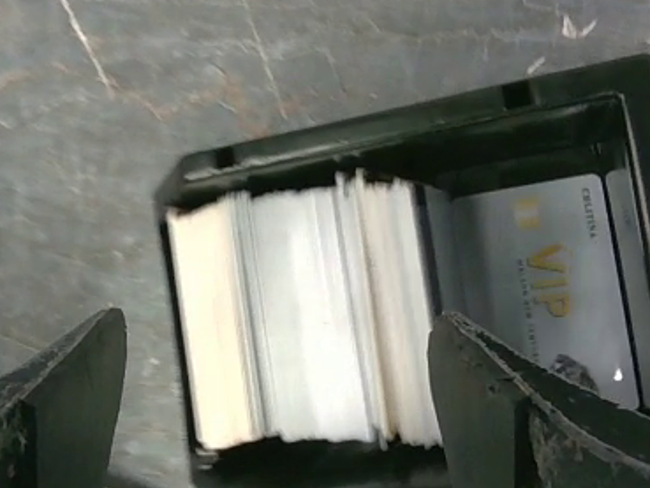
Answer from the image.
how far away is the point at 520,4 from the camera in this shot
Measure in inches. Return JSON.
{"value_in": 11}
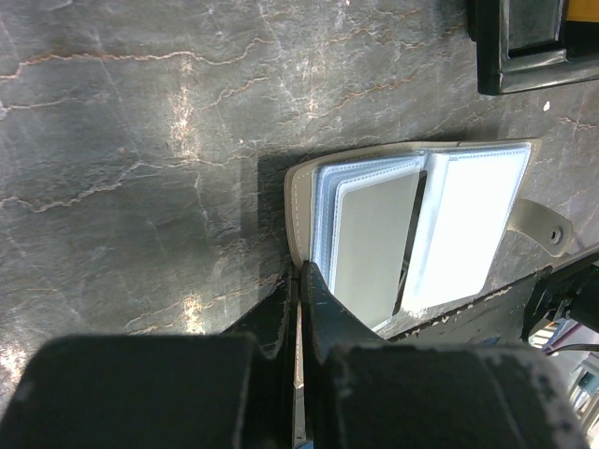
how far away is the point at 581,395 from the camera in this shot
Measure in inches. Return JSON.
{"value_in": 33}
